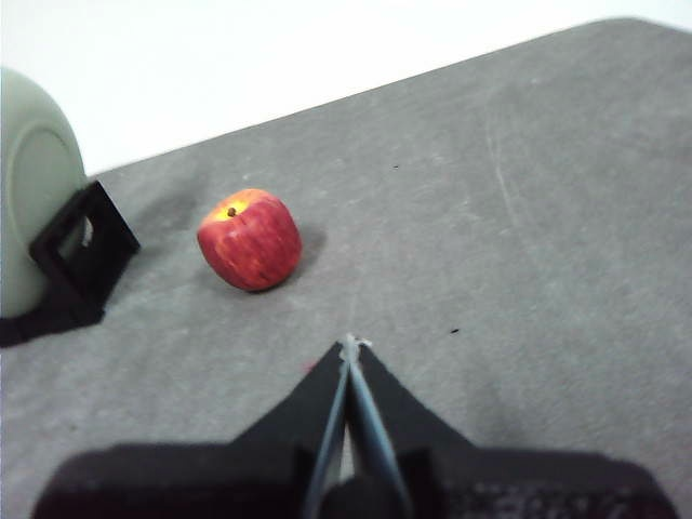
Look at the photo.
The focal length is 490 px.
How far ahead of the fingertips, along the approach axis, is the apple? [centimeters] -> 20.7
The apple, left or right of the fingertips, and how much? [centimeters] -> left 7.3
